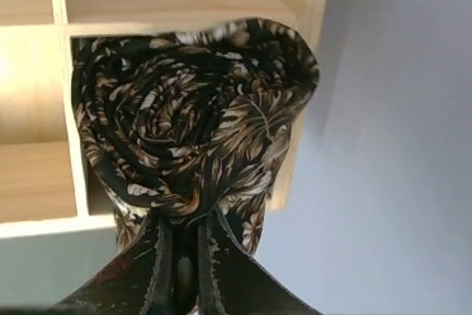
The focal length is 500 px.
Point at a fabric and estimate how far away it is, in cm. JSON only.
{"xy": [185, 114], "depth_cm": 13.4}
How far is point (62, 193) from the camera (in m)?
0.193
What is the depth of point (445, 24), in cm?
14.3
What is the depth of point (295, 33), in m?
0.145
